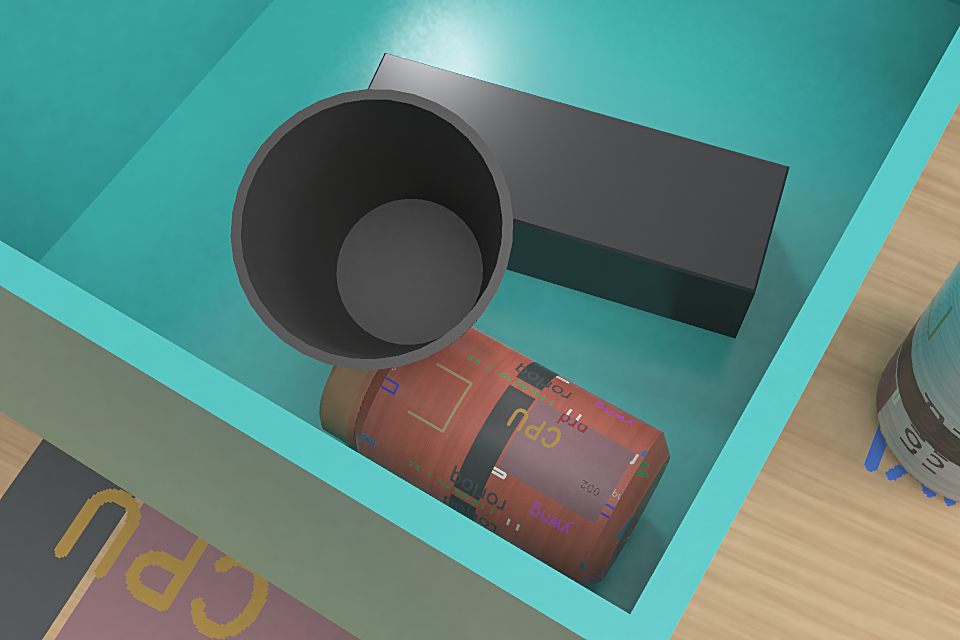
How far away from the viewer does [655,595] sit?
29.0cm

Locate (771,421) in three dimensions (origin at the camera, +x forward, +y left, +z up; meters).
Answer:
(0.310, -0.072, -0.025)

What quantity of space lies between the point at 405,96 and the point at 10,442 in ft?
0.758

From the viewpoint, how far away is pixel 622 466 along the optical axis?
41.6cm

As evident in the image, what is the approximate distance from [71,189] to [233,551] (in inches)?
6.64

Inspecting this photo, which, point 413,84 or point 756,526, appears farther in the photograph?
point 413,84

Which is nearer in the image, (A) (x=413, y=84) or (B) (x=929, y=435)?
(B) (x=929, y=435)

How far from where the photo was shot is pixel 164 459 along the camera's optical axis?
0.388 meters

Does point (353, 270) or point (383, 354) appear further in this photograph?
point (353, 270)

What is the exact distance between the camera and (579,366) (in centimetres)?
50.1

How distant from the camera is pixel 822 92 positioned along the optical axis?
1.854ft

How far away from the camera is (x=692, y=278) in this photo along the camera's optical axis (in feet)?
1.570

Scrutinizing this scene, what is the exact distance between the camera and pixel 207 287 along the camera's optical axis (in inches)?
20.29

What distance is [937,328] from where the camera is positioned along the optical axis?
1.410 ft

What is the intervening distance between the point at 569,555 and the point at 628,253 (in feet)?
0.402

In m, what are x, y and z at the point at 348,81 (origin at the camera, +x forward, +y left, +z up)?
(0.564, 0.059, 0.106)

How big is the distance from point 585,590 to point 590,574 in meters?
0.136
